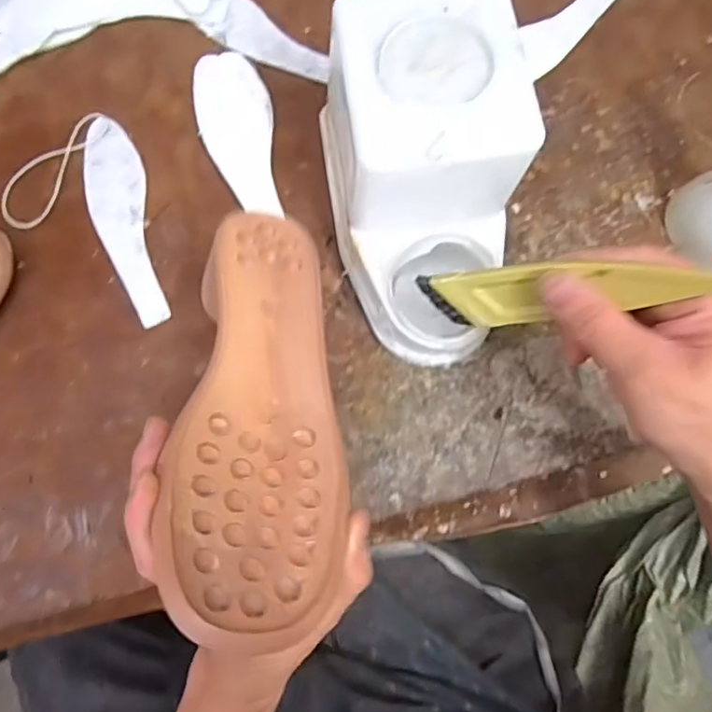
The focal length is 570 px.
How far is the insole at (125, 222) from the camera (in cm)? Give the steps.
Opposite edges: (107, 117), (145, 328)
Real span ≈ 15.5 cm
Span in pixels = √((145 − 107)² + (328 − 117)²) = 214 px
Depth = focal length × real span ÷ span in pixels = 570 × 15.5 ÷ 214 = 41.3 cm
